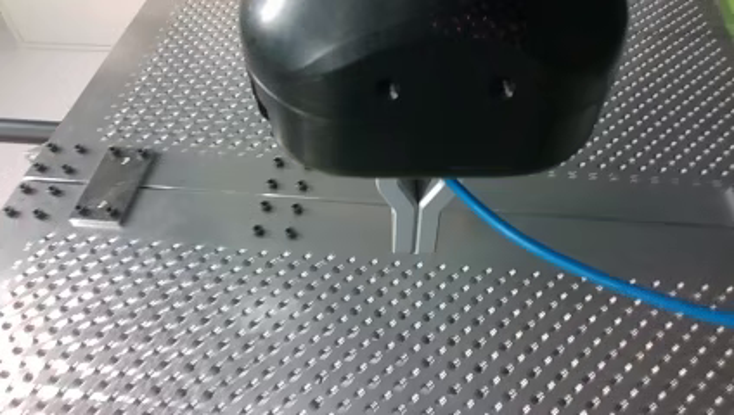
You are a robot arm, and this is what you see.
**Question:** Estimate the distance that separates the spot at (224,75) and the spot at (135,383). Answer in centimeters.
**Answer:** 38.3 centimeters

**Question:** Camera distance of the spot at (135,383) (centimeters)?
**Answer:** 39.7 centimeters

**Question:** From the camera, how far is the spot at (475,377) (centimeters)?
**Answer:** 39.6 centimeters

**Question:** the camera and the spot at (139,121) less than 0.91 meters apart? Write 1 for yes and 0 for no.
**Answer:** 1

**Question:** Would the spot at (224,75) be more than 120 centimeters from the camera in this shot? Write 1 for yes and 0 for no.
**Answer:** 0

